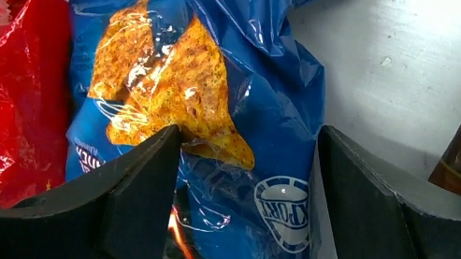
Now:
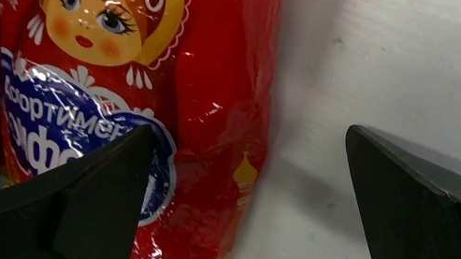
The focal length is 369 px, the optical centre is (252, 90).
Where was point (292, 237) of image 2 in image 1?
hidden
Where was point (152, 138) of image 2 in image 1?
on the gripper
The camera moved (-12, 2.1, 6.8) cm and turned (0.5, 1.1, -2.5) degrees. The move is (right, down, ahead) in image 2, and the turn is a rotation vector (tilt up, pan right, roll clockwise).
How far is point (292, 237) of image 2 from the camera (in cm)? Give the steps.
Match in image 1: hidden, so can't triangulate
Estimated depth ≈ 16.4 cm
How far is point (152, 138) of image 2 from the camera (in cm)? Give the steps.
Match in image 1: it moves with the camera, so can't triangulate
Estimated depth ≈ 13.8 cm
